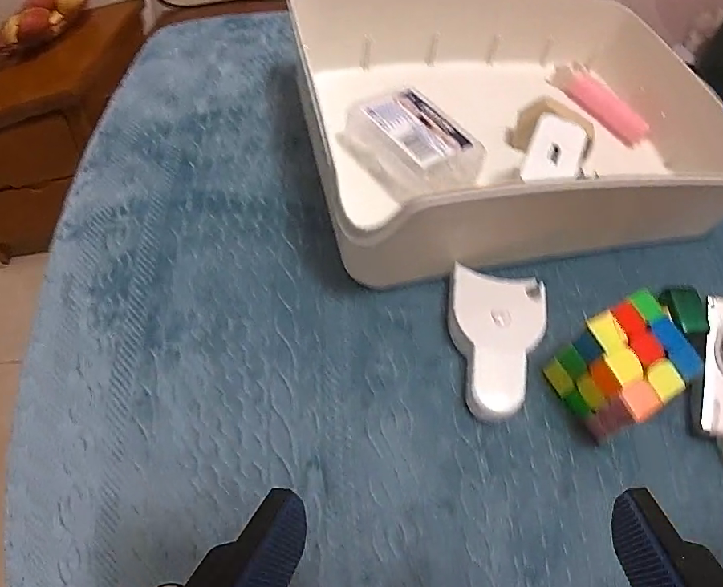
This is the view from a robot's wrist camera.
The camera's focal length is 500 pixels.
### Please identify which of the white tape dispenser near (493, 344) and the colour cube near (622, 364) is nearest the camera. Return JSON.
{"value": "colour cube"}

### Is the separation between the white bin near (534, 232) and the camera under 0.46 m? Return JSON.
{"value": true}

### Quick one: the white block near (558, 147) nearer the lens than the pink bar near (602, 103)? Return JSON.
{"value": true}

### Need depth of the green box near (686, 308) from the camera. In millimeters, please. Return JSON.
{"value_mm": 248}

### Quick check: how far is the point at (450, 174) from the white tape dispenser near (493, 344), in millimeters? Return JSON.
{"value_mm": 121}

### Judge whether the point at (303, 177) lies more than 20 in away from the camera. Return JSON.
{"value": false}

